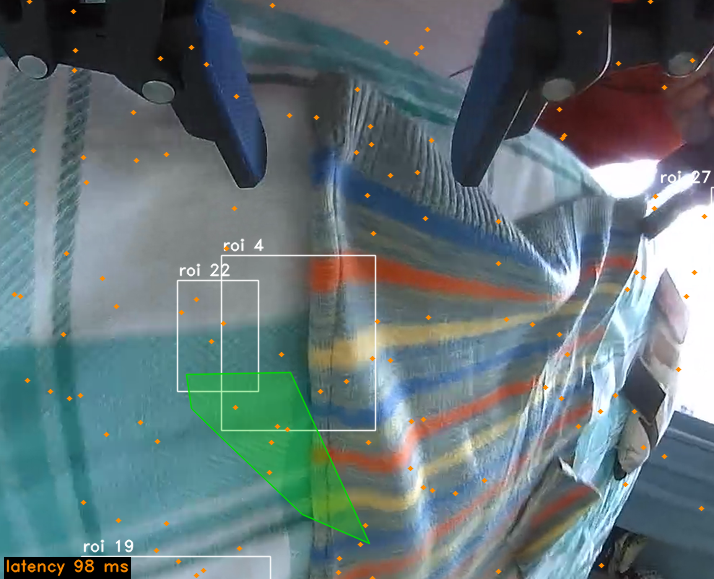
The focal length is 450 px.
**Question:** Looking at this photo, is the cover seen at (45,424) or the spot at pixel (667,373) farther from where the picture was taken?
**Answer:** The spot at pixel (667,373)

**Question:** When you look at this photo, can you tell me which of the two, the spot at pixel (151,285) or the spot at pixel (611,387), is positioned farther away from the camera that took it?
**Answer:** The spot at pixel (611,387)

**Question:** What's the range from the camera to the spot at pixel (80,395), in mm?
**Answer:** Around 103 millimetres

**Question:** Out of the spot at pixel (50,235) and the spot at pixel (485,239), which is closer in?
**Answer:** The spot at pixel (50,235)

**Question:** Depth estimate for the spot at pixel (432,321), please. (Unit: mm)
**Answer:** Around 186 millimetres

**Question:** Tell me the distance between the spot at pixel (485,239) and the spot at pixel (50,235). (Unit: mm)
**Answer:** Around 154 millimetres

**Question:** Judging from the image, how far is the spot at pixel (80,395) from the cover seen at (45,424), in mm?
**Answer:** Around 14 millimetres

